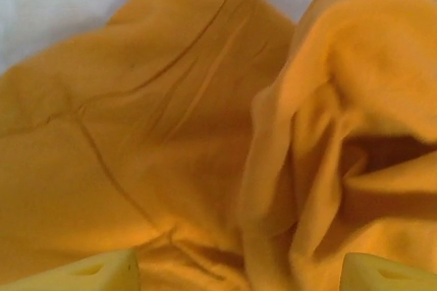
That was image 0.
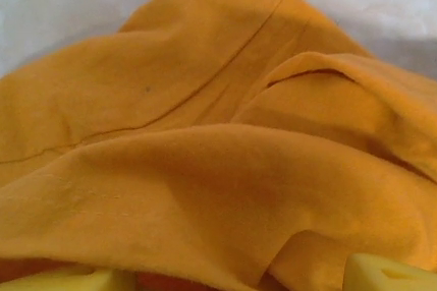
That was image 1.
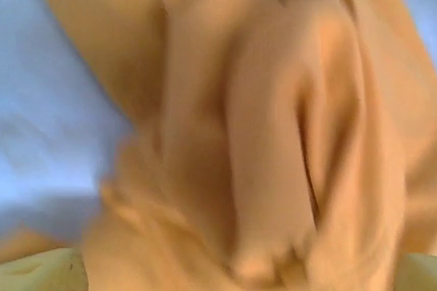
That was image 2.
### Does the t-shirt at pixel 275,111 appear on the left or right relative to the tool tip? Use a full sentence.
With the gripper as reference, the t-shirt at pixel 275,111 sits to the right.

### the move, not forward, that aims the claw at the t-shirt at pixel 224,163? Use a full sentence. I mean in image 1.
You point straight at the t-shirt at pixel 224,163 after moving 0.2 inches left and 0.6 inches up.

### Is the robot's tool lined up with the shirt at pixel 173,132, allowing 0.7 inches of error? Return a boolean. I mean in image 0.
False

